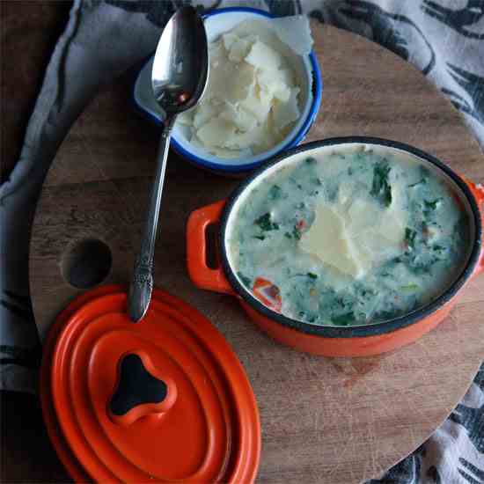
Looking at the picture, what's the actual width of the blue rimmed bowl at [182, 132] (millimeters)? My estimate is 97 mm.
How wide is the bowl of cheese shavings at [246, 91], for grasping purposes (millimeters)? The bowl of cheese shavings at [246, 91]: about 98 mm.
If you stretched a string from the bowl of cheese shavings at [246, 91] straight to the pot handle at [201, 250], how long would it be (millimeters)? About 101 mm.
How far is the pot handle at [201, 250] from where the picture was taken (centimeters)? It's 48.5 cm away.
